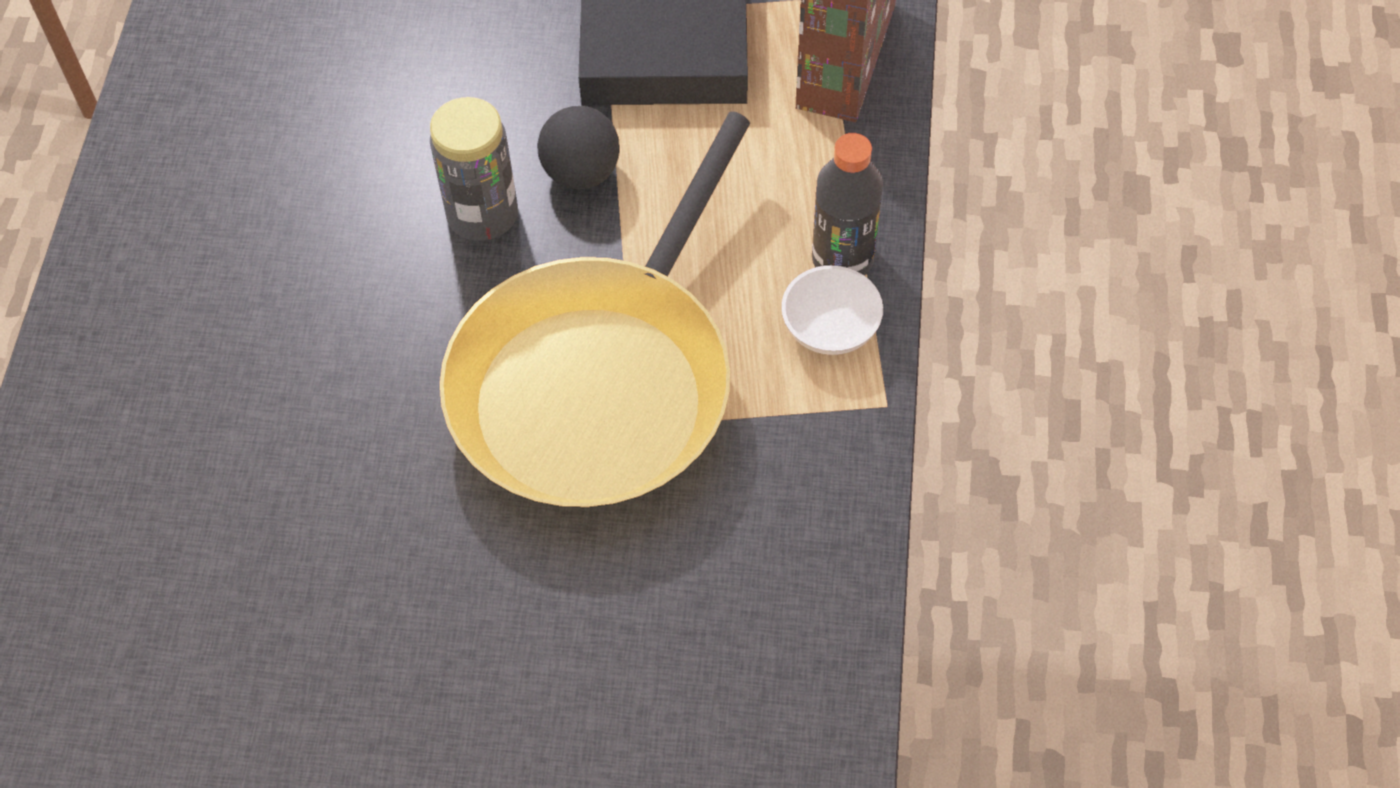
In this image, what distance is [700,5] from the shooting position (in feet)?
5.76

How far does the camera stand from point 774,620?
1.48 m

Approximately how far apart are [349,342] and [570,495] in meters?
0.25

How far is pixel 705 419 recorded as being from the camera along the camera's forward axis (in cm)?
155.1

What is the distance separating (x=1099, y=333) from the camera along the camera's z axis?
260.7cm

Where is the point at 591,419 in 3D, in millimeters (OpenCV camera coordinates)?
(-91, 21, 1573)

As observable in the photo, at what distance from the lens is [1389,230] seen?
268.9 centimetres

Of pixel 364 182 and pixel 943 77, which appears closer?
pixel 364 182

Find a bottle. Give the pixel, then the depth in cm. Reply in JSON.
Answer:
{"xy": [847, 207], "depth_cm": 155.0}

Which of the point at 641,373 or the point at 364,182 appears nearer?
the point at 641,373

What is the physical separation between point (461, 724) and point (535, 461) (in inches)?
9.15

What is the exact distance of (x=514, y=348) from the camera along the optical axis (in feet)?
5.28

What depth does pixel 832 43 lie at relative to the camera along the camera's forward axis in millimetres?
1651

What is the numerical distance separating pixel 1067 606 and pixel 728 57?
997 millimetres

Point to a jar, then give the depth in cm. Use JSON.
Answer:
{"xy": [473, 168], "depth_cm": 157.6}

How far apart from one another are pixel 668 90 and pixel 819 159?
0.15 m

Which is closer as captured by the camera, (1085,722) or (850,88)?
(850,88)

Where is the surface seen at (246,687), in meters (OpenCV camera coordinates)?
(-0.354, 0.229, 1.460)

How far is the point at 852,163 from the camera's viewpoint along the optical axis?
59.76 inches
